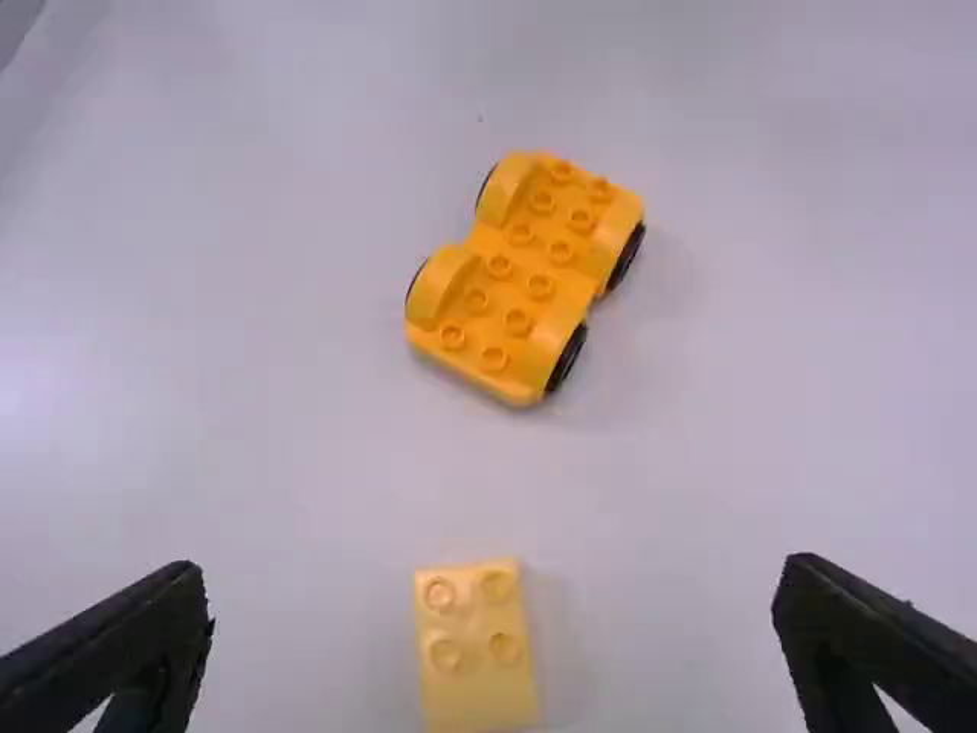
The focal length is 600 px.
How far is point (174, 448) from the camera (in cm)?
21.4
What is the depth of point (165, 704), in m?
0.08
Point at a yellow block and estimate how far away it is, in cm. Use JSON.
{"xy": [477, 649], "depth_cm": 17.4}
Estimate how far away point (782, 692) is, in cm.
18.6
